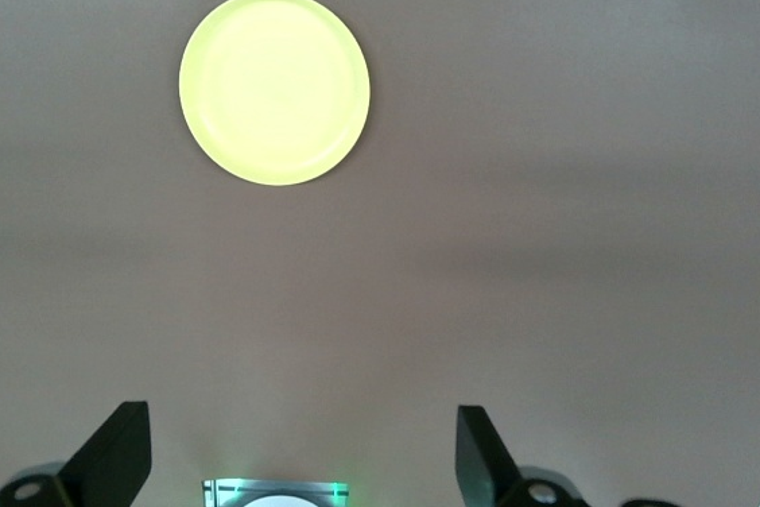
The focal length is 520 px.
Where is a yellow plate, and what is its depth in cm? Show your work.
Position in the image: (275, 78)
Opposite edges: (179, 87), (368, 87)
Apparent span = 368 - 179 = 189 px
Real span ≈ 18.4 cm
Distance = focal length × real span / apparent span = 520 × 18.4 / 189 = 50.6 cm
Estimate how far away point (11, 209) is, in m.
0.564
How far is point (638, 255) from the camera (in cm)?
58.6
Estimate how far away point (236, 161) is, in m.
0.539
